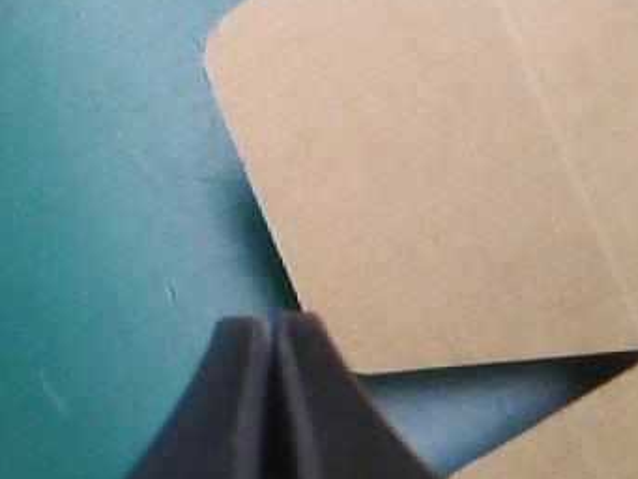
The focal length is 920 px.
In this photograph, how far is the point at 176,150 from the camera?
0.363 metres

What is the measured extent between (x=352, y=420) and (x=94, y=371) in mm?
262

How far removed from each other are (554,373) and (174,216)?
0.151 m

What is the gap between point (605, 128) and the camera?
0.847 feet

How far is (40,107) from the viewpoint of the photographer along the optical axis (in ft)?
1.195

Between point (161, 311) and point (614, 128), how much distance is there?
0.174 m

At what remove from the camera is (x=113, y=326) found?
343mm

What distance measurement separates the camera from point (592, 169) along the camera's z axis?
25.9cm

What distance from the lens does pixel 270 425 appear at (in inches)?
3.86

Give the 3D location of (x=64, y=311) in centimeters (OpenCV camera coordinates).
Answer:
(-9.4, 2.7, 34.3)

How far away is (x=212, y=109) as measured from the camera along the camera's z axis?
14.51 inches

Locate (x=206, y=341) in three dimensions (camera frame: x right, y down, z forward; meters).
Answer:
(-0.041, 0.037, 0.344)

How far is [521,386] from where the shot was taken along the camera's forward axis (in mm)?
347

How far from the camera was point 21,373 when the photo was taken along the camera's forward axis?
33.6 cm

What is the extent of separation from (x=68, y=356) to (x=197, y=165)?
8.7 cm

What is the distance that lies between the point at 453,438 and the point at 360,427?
0.259 meters

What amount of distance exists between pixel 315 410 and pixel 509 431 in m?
0.264

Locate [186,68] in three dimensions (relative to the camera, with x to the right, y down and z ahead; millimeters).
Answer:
(-55, -70, 373)
